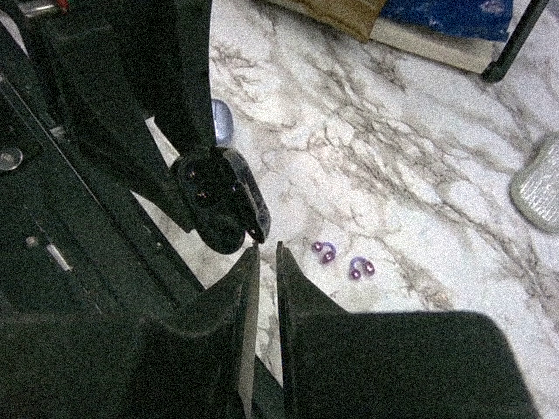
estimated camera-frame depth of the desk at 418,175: 45.0cm
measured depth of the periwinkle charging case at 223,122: 40.7cm
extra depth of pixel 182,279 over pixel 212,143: 18.1cm
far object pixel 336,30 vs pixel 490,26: Pixel 336,30
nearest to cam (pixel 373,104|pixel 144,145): Pixel 144,145
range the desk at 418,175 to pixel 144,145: 37.5cm
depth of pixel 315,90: 46.4cm
